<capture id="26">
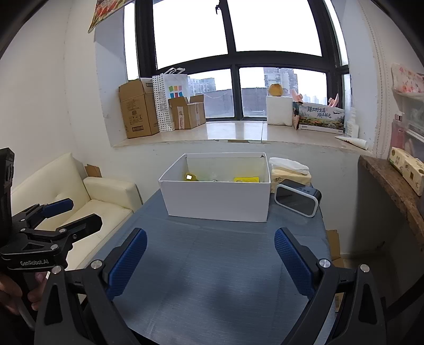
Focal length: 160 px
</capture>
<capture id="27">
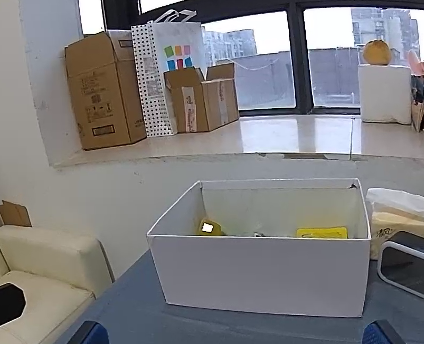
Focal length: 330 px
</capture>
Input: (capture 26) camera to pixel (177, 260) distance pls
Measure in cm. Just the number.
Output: 33.0
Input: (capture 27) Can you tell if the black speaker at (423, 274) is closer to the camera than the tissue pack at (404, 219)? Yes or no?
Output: yes
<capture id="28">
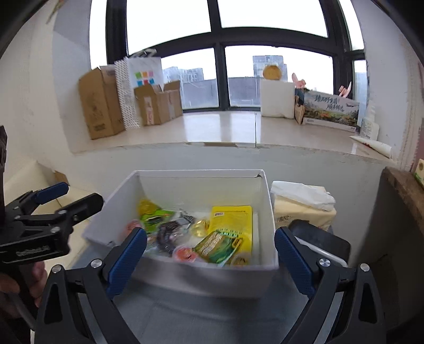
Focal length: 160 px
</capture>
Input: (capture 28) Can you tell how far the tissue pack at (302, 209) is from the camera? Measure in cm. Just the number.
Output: 25.7
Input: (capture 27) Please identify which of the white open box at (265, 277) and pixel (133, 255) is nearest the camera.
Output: white open box at (265, 277)
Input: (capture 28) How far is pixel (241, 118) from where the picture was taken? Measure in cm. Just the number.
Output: 67.1
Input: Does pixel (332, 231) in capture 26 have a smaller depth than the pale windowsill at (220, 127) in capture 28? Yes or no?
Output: no
